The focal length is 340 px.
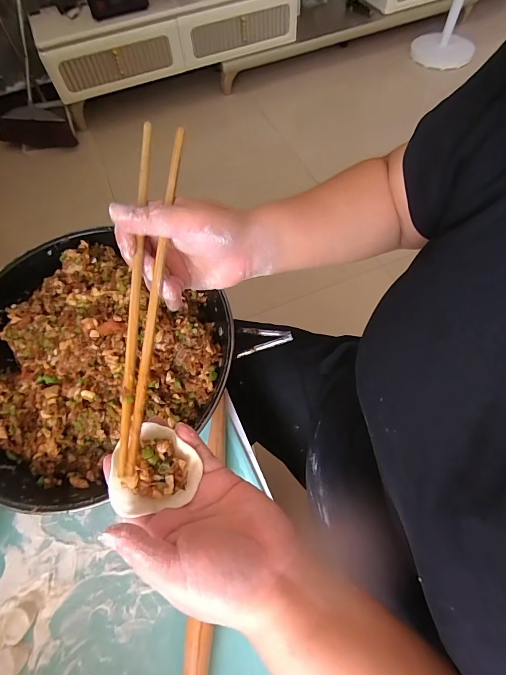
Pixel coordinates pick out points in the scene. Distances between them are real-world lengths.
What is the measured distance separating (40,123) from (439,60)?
6.718 feet

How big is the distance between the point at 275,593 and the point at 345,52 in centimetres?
233.7

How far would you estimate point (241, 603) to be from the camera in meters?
0.178

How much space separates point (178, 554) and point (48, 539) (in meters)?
0.262

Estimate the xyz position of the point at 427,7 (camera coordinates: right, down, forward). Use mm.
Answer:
(913, -1721, 1777)

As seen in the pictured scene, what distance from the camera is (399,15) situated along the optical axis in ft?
5.801

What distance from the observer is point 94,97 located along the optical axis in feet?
5.365

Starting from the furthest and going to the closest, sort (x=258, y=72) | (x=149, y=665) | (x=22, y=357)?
(x=258, y=72) > (x=22, y=357) > (x=149, y=665)

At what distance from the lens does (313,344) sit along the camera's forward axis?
486 mm

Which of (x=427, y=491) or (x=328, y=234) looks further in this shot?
(x=328, y=234)

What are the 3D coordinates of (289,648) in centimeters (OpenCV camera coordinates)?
(1.9, 15.9, 17.5)

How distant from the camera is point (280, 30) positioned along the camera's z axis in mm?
1654

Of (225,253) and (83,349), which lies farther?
(83,349)

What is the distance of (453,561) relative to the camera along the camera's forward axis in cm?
16.4

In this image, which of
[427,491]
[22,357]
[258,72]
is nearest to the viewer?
[427,491]

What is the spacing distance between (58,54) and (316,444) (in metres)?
1.906

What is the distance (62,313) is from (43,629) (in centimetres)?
31.6

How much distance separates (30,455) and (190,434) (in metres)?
0.214

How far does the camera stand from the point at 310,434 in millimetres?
403

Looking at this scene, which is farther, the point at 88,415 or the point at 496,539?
the point at 88,415

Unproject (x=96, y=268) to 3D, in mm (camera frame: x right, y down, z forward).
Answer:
(-194, -86, 421)

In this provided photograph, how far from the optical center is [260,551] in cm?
19.5

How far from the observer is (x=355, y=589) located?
0.660ft
